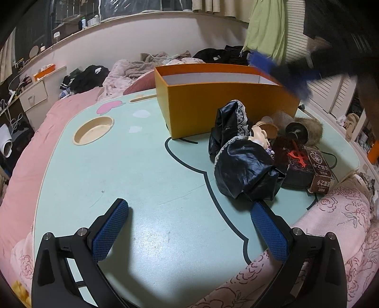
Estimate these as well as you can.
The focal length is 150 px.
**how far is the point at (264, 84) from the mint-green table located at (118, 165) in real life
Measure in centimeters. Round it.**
21

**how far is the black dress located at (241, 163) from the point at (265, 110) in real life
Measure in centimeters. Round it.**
13

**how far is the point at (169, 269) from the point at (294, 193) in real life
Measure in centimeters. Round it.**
14

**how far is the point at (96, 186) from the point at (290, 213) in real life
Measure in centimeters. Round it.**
20

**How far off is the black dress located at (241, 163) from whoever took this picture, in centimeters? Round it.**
10

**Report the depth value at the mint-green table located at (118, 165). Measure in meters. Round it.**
0.15

